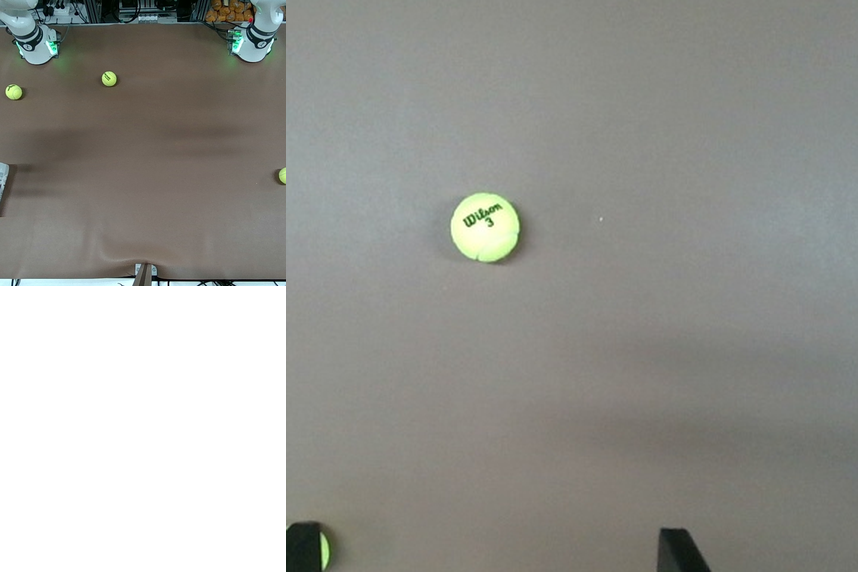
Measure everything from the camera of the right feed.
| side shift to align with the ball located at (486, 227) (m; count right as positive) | -0.030 |
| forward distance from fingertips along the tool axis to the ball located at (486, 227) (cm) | 40.6 |
